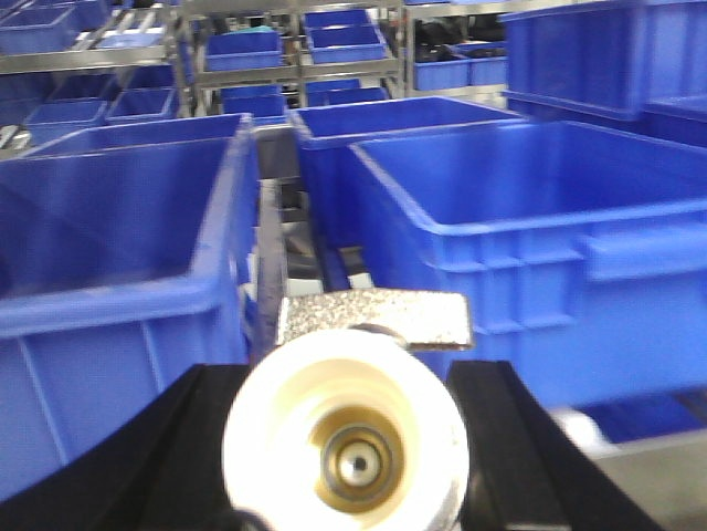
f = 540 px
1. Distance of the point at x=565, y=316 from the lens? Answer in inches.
15.3 in
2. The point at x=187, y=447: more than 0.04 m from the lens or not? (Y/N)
Y
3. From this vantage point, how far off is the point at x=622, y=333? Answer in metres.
0.399 m
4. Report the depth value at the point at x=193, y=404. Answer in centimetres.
9.6 cm
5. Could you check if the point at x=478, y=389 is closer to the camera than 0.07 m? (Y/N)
N
